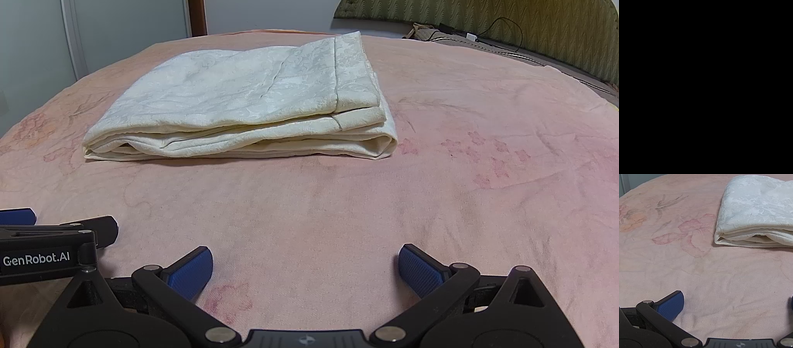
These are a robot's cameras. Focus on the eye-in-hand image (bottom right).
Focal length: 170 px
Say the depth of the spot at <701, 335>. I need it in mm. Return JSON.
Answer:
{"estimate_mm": 124}
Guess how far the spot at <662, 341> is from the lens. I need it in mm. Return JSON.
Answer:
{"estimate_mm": 63}
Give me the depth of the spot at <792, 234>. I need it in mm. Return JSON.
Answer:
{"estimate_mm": 178}
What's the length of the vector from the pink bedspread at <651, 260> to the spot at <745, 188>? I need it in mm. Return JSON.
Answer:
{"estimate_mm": 196}
